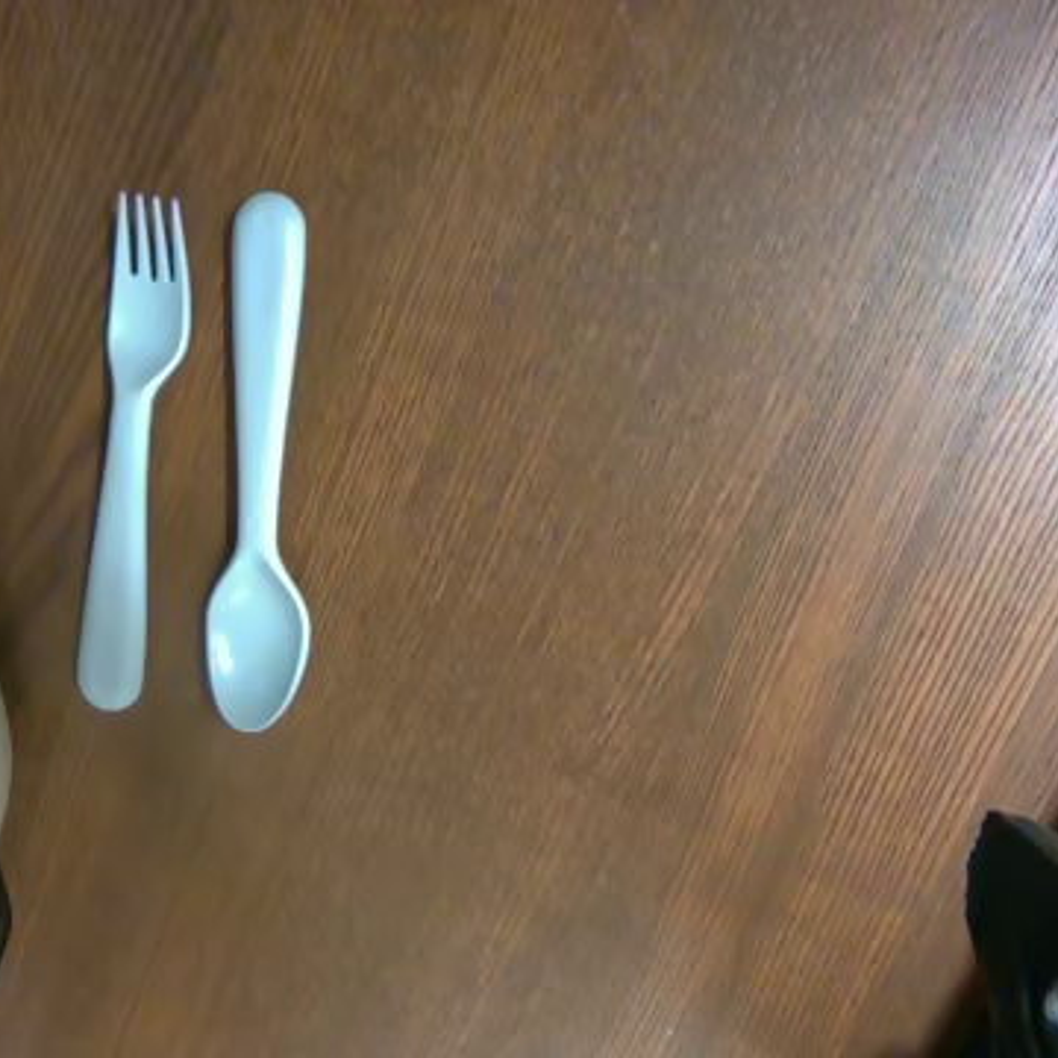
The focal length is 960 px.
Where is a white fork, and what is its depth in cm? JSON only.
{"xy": [133, 442], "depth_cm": 29.0}
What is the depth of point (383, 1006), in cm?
32.0
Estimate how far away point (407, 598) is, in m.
0.296
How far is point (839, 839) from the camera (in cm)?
29.1
